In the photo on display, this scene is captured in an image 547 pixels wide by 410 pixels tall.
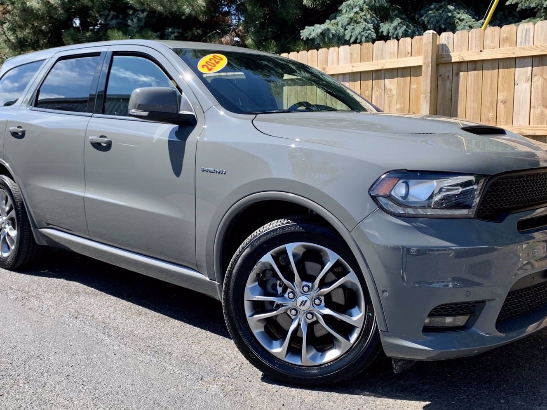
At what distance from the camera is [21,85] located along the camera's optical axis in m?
5.00

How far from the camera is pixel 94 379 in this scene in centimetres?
302

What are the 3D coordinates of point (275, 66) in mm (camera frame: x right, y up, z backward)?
(17, 965, -4118)

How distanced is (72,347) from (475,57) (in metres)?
4.92

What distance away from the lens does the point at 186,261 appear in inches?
135

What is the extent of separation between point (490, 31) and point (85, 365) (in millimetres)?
5115

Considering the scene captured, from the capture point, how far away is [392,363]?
2.93 meters

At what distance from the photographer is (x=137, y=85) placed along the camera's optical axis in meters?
3.86

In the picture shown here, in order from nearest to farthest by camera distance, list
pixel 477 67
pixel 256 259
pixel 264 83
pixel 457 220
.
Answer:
pixel 457 220
pixel 256 259
pixel 264 83
pixel 477 67

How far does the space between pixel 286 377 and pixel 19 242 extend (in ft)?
9.49

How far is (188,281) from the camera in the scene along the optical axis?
135 inches

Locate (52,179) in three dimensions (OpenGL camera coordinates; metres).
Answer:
(-1.60, 0.19, -4.33)

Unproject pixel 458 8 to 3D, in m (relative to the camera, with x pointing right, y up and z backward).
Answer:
(3.14, 3.32, -9.98)

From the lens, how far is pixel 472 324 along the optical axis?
8.45ft

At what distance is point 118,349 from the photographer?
134 inches

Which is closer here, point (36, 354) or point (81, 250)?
point (36, 354)

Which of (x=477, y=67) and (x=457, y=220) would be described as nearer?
(x=457, y=220)

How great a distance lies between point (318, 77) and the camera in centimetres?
440

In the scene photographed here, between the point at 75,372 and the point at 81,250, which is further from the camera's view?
the point at 81,250

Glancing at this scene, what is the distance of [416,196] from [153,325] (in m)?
2.04

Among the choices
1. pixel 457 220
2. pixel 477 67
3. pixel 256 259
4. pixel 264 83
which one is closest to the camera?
pixel 457 220

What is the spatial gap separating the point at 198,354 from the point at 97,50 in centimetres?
229

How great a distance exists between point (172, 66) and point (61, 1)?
8.53 meters
